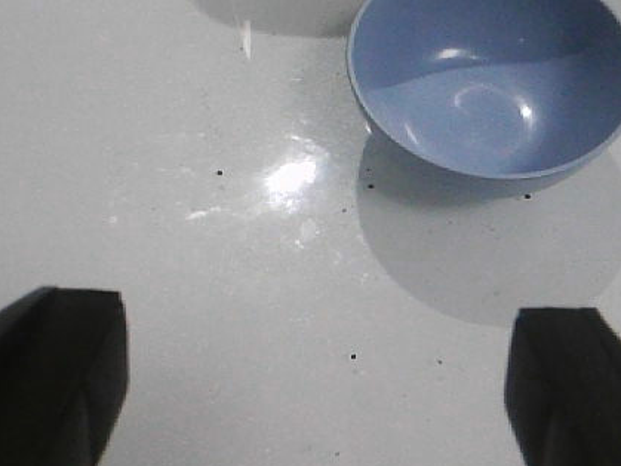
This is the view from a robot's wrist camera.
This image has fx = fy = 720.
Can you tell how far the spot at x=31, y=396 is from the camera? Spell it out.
nine centimetres

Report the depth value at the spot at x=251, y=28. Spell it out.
forty-two centimetres

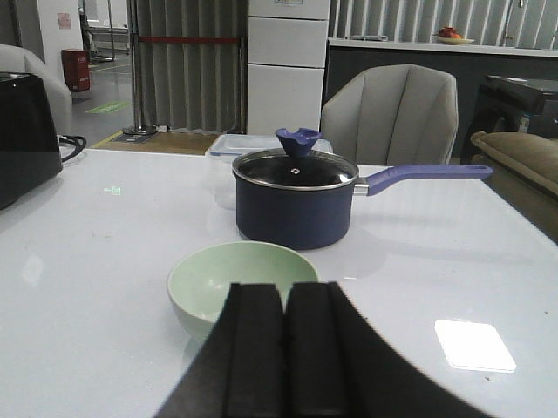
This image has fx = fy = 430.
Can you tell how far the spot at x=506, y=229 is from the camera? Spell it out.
sixty-six centimetres

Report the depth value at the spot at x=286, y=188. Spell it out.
fifty-one centimetres

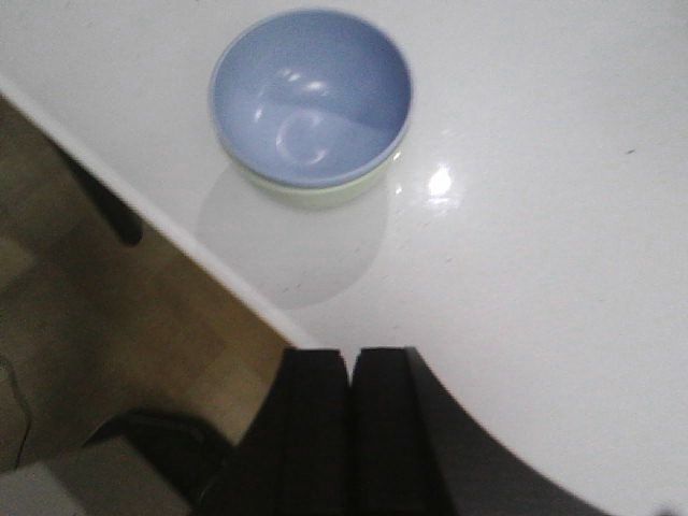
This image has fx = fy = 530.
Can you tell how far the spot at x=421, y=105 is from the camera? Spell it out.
forty-three centimetres

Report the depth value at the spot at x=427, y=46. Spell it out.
forty-six centimetres

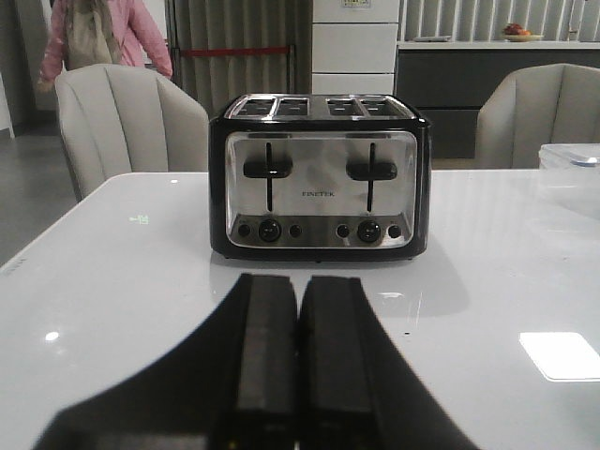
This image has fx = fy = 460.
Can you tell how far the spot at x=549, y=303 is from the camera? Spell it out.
forty-eight centimetres

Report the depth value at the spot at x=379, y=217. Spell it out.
fifty-three centimetres

